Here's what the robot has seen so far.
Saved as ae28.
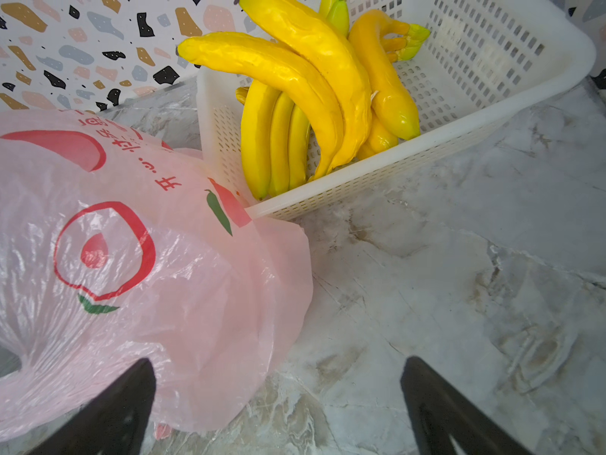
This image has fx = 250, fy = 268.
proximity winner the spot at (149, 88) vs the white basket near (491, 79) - The white basket near (491, 79).
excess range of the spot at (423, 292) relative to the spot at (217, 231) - 11.3 cm.
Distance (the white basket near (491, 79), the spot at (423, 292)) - 22.0 cm.
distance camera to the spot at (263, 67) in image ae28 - 23.1 cm.
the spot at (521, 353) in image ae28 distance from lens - 24.6 cm.
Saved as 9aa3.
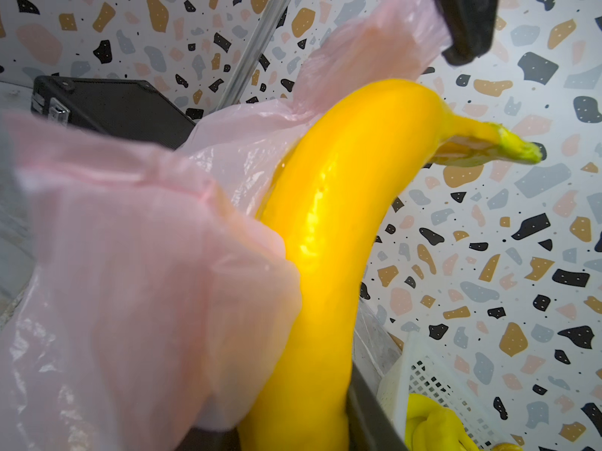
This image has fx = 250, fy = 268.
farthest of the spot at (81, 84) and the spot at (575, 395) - The spot at (575, 395).
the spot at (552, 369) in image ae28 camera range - 23.8 cm.
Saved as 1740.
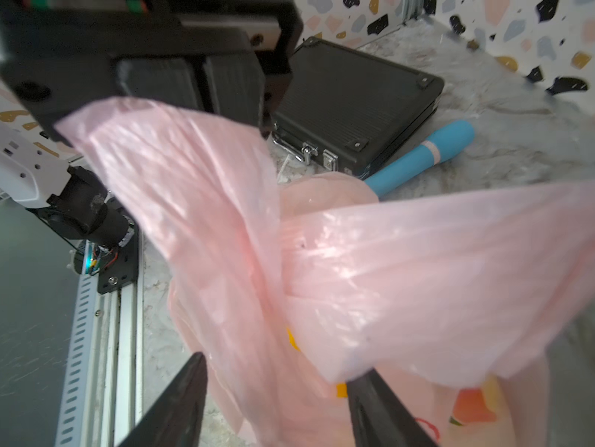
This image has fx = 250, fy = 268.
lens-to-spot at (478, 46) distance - 53.1 cm.
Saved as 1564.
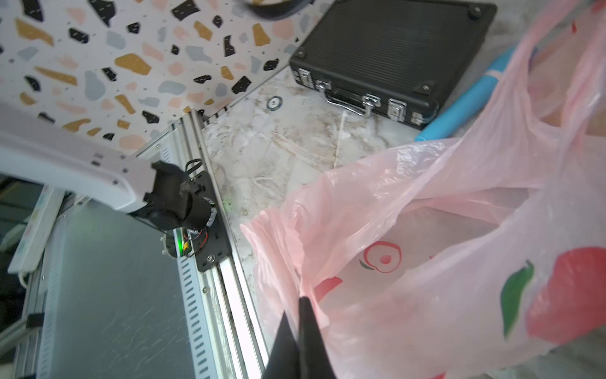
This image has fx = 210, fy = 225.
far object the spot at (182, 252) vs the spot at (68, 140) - The spot at (182, 252).
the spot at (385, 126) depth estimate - 38.3 cm.
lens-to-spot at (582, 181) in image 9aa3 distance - 43.7 cm.
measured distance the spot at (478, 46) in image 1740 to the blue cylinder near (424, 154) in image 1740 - 33.6 cm.
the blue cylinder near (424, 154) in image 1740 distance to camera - 37.6 cm.
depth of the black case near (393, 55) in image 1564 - 35.6 cm.
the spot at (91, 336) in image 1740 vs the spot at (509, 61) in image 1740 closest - The spot at (91, 336) in image 1740.
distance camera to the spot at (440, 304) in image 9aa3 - 56.3 cm.
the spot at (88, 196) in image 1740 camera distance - 35.9 cm.
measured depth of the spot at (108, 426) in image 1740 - 30.9 cm.
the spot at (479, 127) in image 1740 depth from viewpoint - 42.5 cm.
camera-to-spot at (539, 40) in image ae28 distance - 24.1 cm.
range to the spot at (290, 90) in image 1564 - 49.7 cm.
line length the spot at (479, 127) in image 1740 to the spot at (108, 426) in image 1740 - 67.6 cm.
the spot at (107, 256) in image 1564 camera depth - 49.6 cm.
